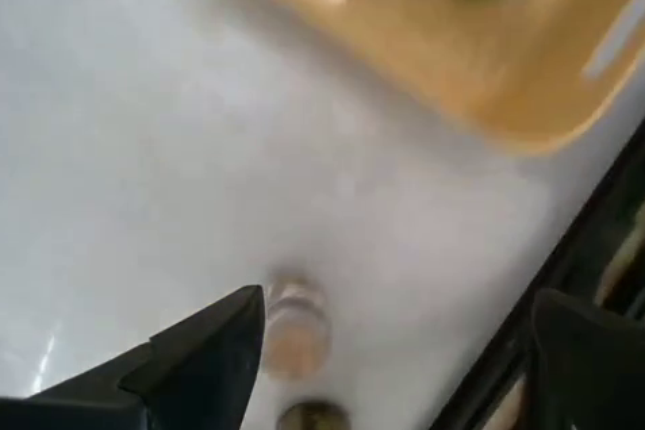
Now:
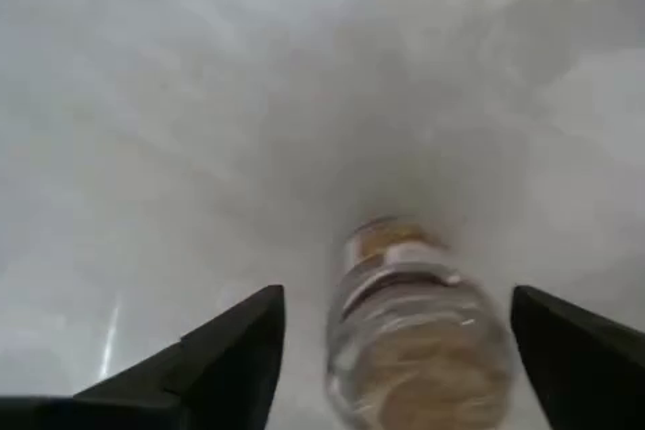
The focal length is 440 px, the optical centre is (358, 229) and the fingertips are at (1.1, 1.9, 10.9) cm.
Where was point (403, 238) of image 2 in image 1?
[294, 281]
